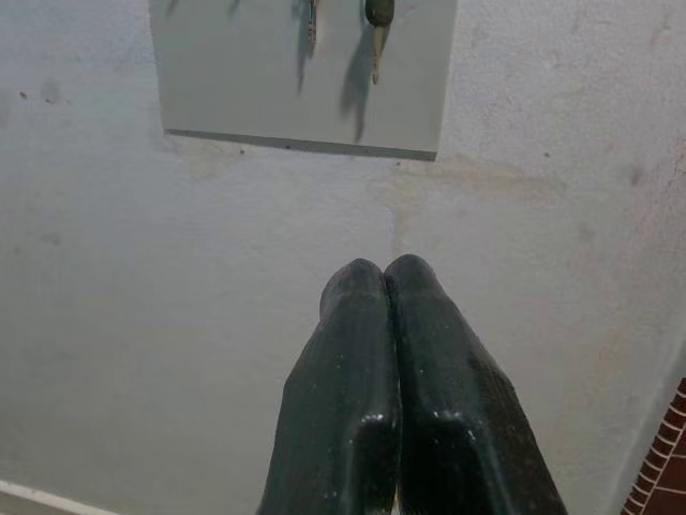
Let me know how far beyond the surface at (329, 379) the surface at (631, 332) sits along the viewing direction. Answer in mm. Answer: 385
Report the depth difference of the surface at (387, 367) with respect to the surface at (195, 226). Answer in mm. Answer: -454
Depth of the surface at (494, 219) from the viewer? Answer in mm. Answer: 432
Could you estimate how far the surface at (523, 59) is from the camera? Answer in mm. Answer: 376
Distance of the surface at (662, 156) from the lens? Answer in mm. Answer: 381
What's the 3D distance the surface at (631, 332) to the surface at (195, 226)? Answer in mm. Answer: 491
